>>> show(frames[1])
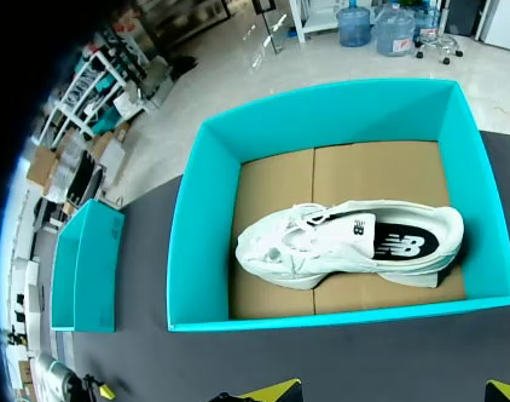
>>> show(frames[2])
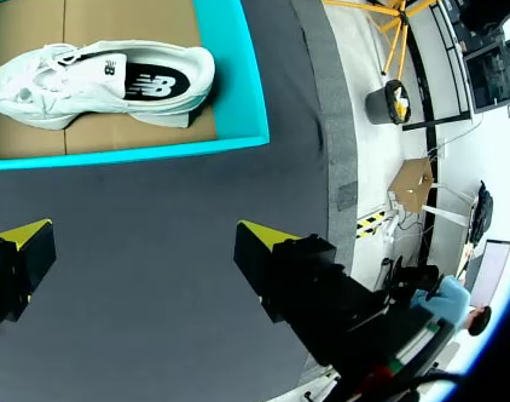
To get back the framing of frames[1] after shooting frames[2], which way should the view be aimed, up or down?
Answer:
up
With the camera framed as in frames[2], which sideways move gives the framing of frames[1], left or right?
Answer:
left
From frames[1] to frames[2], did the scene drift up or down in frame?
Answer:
up
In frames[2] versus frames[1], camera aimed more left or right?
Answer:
right
